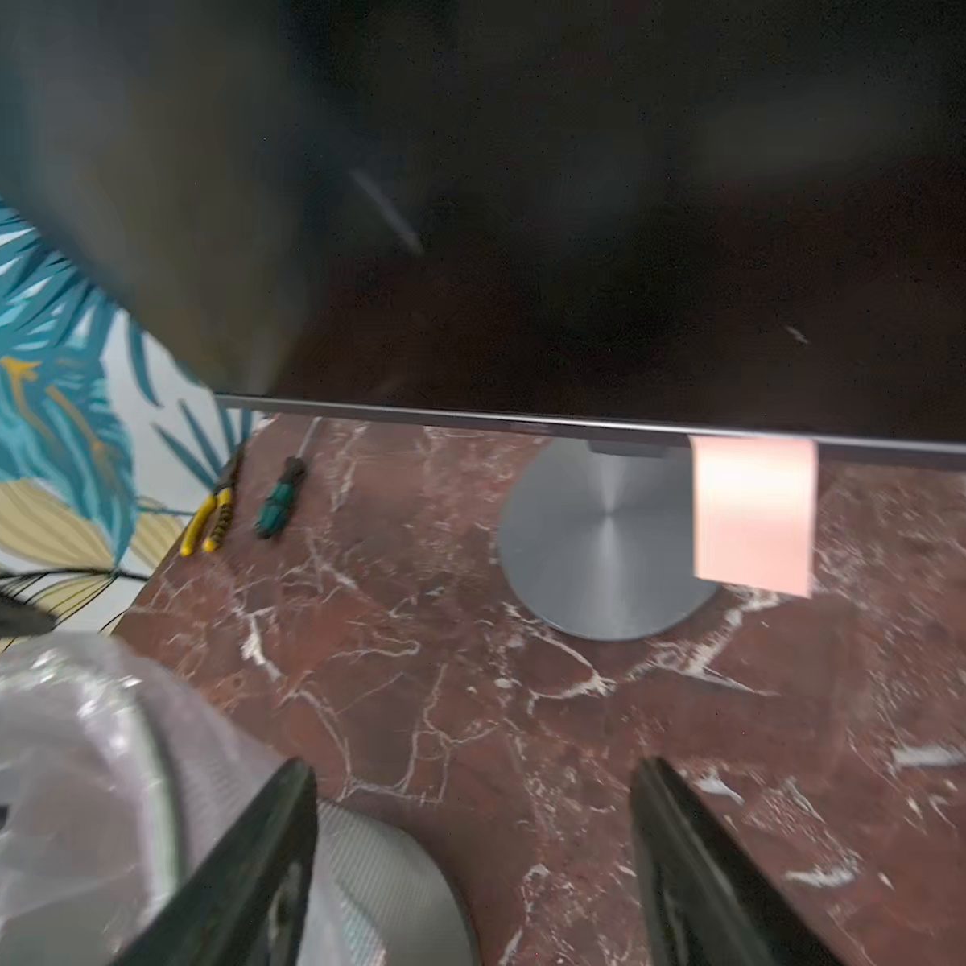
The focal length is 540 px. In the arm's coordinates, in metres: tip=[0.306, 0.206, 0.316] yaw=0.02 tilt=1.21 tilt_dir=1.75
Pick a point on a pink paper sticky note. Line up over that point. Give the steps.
Pink paper sticky note: at (754, 477)
Where the gripper would land: (679, 917)
Error right in the image ≈ 0.088 m
Error up in the image ≈ 0.145 m
Image right, in the arm's axes = (cos(yaw), sin(yaw)) = (cos(0.02), sin(0.02)) = (1.000, 0.020)
Image up, in the arm's axes = (-sin(yaw), cos(yaw)) = (-0.020, 1.000)
Move = error right × image right + error up × image up = 0.088 × (1.000, 0.020) + 0.145 × (-0.020, 1.000) = (0.085, 0.147) m
New position = tip + move = (0.306, 0.206) + (0.085, 0.147) = (0.391, 0.353) m
Length of the move = √(0.085² + 0.147²) = 0.170 m
Lined up before the move (within 0.02 m)? 0.170 ≥ 0.02, so no
